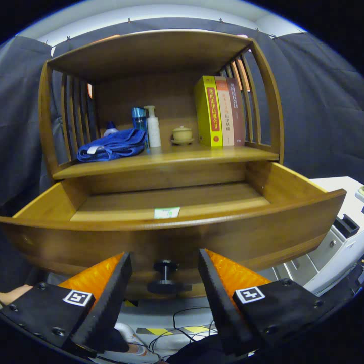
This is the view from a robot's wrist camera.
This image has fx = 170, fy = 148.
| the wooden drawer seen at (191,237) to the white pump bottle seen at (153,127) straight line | 581 mm. |
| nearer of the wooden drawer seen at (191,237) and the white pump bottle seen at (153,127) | The wooden drawer. |
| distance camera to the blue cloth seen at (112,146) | 423 mm. |
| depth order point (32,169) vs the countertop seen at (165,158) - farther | Point (32,169). |
